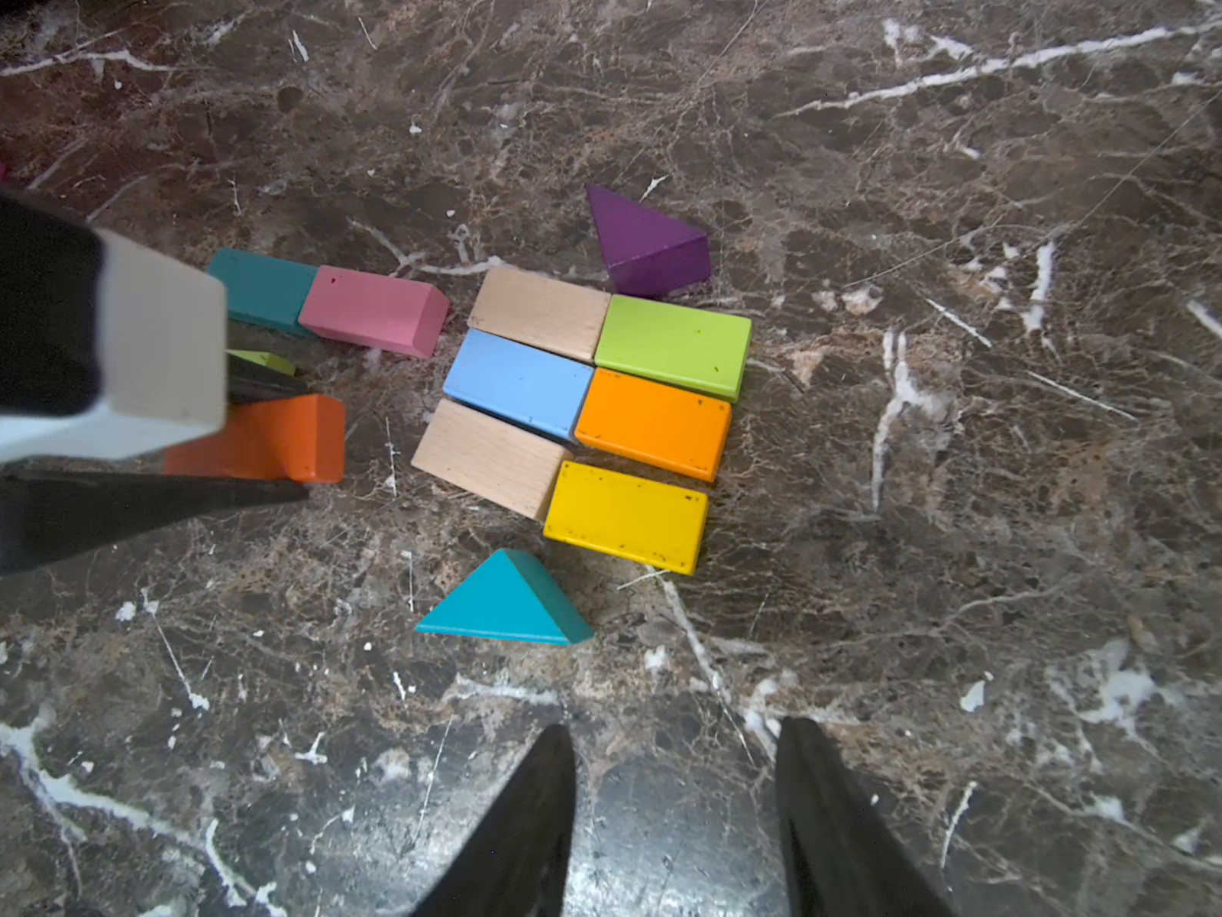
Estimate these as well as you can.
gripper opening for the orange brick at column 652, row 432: 0.030 metres
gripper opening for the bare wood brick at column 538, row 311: 0.029 metres
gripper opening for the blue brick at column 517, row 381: 0.030 metres
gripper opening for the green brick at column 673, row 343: 0.031 metres
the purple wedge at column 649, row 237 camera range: 0.205 metres
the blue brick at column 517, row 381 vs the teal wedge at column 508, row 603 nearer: the teal wedge
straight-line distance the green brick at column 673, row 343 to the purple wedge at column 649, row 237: 0.040 metres
